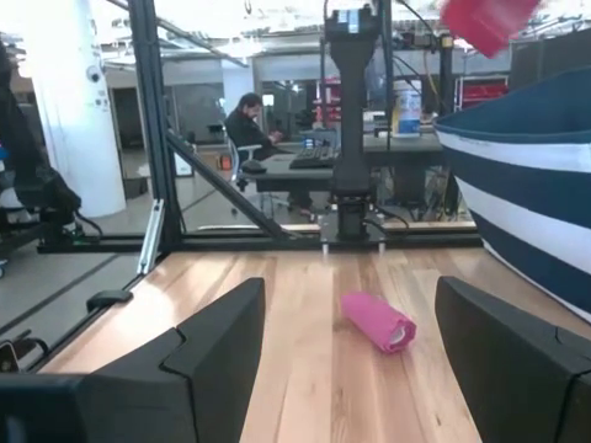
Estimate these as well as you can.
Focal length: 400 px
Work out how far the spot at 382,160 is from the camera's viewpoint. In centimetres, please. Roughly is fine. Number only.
132

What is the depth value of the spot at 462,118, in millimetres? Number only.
550

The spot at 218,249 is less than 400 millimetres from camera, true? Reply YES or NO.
NO.

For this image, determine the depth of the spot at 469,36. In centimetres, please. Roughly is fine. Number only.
42

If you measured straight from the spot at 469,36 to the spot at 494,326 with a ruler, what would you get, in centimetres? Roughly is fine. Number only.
43

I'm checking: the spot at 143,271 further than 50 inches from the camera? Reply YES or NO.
NO.

